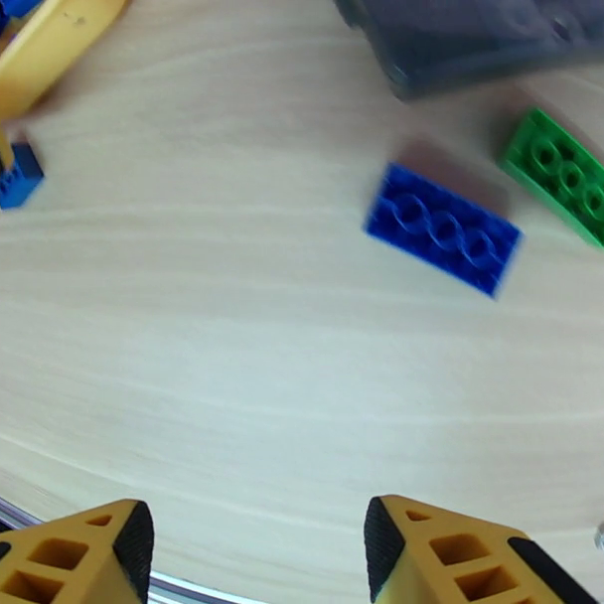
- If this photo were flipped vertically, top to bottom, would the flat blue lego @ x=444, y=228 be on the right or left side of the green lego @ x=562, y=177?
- left
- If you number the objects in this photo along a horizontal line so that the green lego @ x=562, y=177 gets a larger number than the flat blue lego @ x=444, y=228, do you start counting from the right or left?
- left
